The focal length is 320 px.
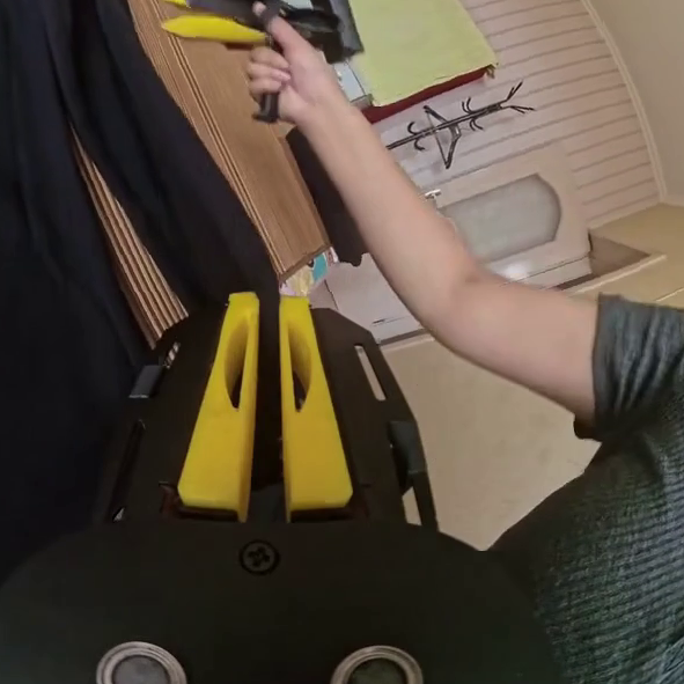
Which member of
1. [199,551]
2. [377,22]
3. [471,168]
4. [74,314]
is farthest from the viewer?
[471,168]

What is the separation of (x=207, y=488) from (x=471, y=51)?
90.87 inches

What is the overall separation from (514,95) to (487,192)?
73.5 cm

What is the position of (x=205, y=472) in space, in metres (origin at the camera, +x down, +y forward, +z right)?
(0.029, 0.064, -0.029)

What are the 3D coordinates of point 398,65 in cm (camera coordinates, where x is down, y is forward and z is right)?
(-156.0, 146.2, 41.3)

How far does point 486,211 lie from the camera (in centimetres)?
209.4

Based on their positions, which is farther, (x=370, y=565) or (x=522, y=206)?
(x=522, y=206)

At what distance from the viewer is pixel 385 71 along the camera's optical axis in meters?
1.484

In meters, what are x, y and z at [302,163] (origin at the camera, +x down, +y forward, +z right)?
(-0.412, 0.681, -0.080)

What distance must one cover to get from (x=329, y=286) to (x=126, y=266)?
226.7 cm

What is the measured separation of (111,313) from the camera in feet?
0.604

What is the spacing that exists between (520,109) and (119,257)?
2582 mm

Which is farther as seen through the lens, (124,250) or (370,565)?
(124,250)

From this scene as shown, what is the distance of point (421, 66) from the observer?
4.781 feet

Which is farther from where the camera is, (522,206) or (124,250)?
(522,206)

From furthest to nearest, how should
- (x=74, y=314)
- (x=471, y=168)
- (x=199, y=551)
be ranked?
(x=471, y=168) > (x=74, y=314) > (x=199, y=551)

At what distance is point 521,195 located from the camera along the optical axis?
2009mm

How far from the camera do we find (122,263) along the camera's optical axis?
0.199m

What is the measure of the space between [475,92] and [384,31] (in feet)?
2.394

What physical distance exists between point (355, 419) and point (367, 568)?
38 mm

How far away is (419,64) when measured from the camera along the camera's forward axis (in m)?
1.451

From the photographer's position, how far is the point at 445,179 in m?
2.021

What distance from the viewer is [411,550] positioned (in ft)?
0.179
